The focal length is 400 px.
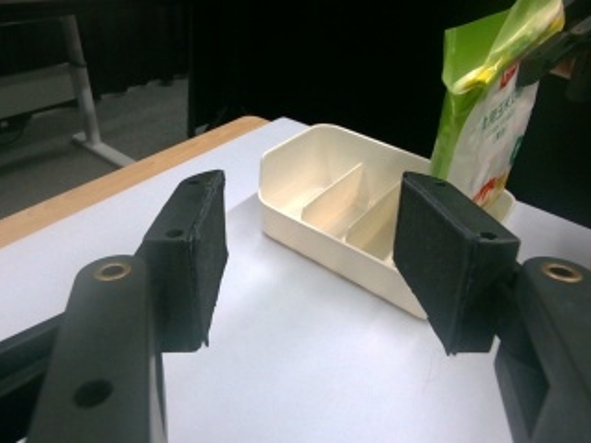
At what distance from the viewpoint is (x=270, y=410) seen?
29.5 centimetres

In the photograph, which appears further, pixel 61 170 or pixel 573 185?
pixel 61 170

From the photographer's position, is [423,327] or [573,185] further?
[573,185]

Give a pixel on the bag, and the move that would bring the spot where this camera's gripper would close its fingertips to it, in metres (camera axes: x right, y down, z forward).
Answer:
[492, 102], offset (0.126, -0.073, 0.155)

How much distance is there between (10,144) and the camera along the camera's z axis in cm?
189.6

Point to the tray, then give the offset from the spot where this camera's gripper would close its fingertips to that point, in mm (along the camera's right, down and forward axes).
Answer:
(301, 229), offset (4, 13, 295)

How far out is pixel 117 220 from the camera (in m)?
0.45

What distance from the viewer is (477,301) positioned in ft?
0.27

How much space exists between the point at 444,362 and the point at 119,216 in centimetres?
37.1

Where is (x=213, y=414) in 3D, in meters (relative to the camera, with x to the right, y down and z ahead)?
(-0.060, 0.140, 0.287)

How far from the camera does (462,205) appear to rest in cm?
9.1

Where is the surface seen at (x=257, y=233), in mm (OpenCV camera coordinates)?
(-44, 14, 458)

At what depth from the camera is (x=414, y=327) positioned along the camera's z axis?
14.66 inches

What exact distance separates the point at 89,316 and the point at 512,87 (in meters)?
0.30

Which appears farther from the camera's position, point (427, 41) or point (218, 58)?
point (218, 58)

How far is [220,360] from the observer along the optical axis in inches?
12.69

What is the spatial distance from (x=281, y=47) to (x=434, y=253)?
141.9 cm

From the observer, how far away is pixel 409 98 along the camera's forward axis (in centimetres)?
113.0

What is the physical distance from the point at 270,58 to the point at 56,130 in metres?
1.33
